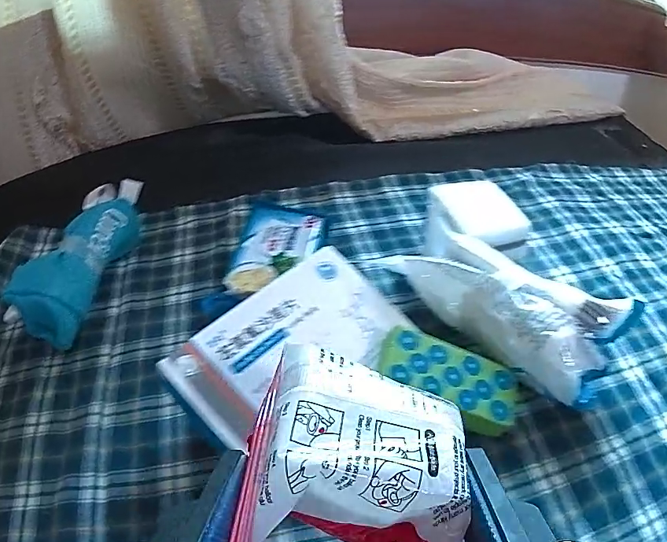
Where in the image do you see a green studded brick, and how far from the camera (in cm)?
(449, 380), 19.2 cm

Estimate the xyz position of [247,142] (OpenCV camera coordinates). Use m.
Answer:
(-0.078, -0.117, 0.427)

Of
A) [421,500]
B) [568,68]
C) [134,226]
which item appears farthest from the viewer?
[568,68]

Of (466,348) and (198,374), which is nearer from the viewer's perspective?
(198,374)

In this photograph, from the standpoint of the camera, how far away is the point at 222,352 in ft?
0.63

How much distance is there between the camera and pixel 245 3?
301mm

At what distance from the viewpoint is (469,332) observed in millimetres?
225

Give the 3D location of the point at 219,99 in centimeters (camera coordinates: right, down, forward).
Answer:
(-10.1, -15.4, 40.5)

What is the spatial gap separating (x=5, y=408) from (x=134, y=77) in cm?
28.5

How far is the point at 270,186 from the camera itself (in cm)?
37.0

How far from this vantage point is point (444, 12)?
17.76 inches

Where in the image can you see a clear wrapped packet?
[510, 323]

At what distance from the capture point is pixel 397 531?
0.301ft

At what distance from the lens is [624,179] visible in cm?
39.4

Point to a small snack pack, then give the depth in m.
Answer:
[276,246], 0.274 m

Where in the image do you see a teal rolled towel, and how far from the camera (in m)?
(71,277), 0.242 m

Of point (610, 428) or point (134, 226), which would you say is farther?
point (134, 226)

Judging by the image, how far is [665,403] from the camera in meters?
0.20

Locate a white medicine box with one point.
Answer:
[276,323]

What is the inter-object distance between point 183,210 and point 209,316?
5.46 inches

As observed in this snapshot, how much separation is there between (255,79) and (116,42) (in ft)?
0.40

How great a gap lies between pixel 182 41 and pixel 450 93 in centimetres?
24.9
